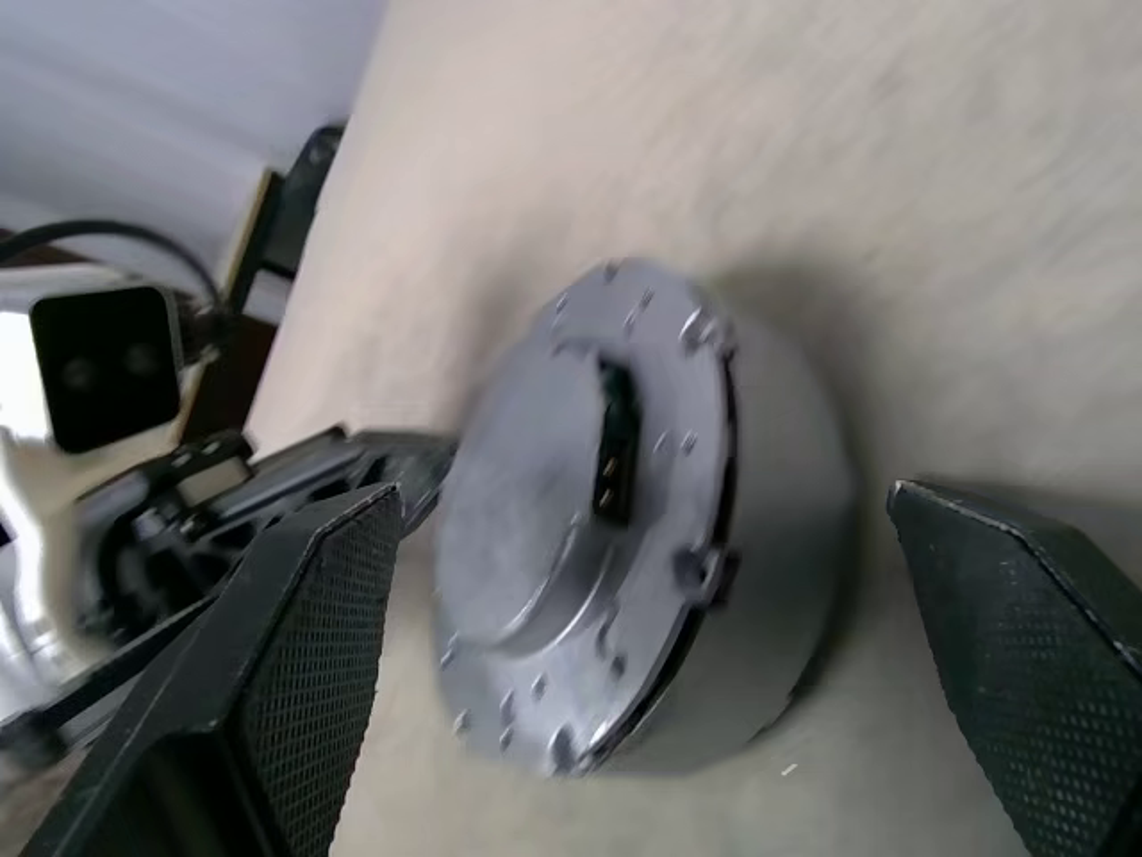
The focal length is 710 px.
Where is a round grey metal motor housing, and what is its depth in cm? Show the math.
Location: (648, 499)
Edges: (550, 772), (729, 312)
Apparent size = √((729 - 550)² + (772 - 312)²) = 494 px
Physical size ≈ 7.0 cm
Distance from the camera = focal length · physical size / apparent size = 710 · 7.0 / 494 = 10.1 cm
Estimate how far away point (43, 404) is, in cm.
17.4
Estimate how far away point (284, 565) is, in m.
0.069
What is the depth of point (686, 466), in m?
0.091
